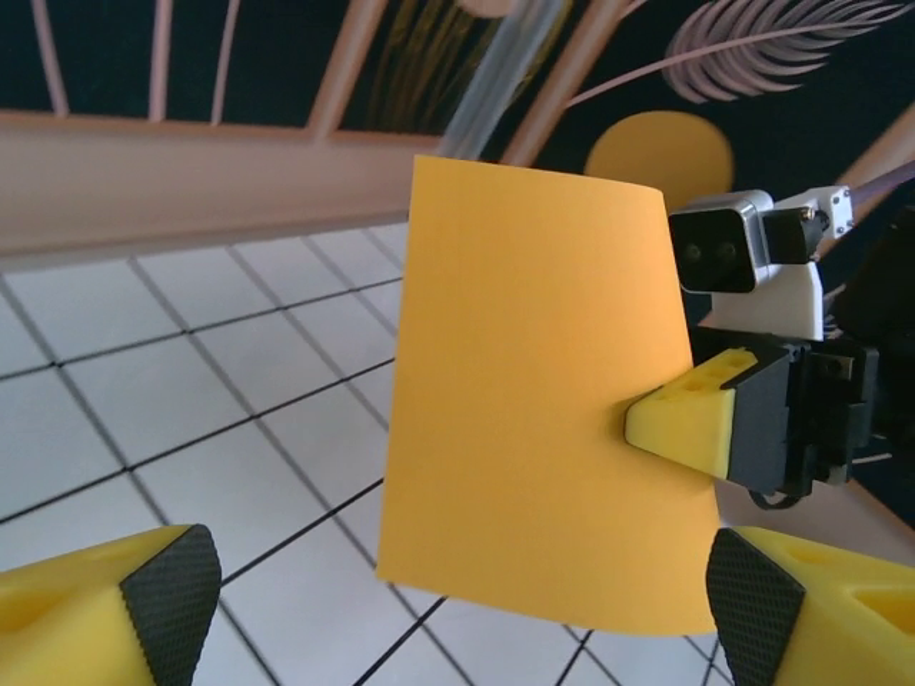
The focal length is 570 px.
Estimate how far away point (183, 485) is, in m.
0.382
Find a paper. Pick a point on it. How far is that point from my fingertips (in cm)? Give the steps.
Where the fingertips would meet: pixel (463, 552), depth ≈ 9.4 cm
Paper: pixel (535, 388), depth ≈ 22.3 cm
Ahead = object depth - fingertip depth = 22.3 - 9.4 = 12.9 cm
Right of the fingertips ≈ 3.0 cm
Down from the fingertips ≈ -1.8 cm
Straight-line distance = √(ahead² + right² + down²) = √(12.9² + 3.0² + (-1.8)²) = 13.4 cm
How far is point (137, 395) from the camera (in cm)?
41.4
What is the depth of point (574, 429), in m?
0.224
